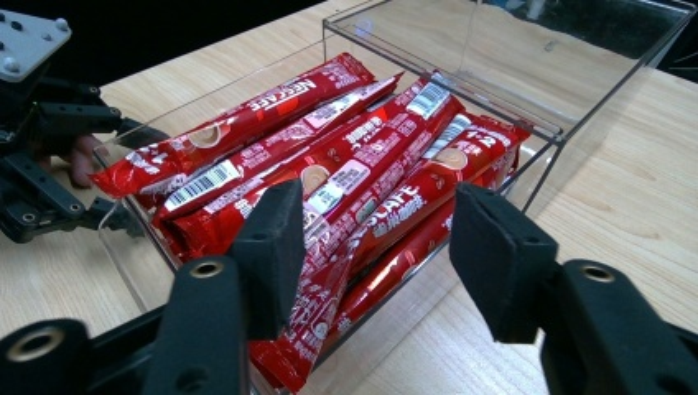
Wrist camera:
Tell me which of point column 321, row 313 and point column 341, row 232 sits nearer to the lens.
point column 321, row 313
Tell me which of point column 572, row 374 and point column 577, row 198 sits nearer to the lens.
point column 572, row 374
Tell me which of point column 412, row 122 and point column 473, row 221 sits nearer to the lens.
point column 473, row 221
